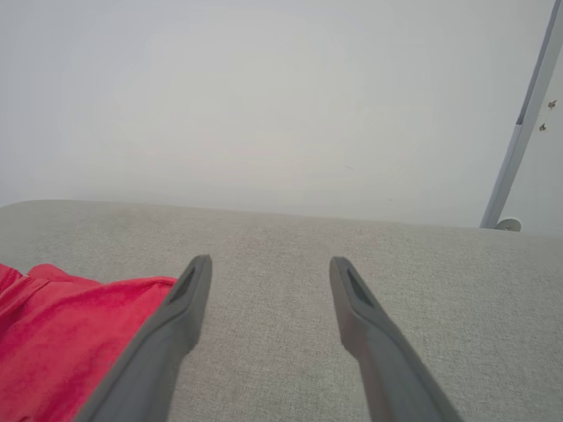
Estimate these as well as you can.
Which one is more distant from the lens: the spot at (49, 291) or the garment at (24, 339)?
The spot at (49, 291).
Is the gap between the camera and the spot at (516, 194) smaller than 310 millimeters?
No
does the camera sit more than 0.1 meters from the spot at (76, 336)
Yes
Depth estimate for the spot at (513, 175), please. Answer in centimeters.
About 54.3 centimeters from the camera.
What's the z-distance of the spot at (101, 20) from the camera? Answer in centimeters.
The depth is 49.5 centimeters.
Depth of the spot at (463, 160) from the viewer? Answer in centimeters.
I'd say 52.0 centimeters.
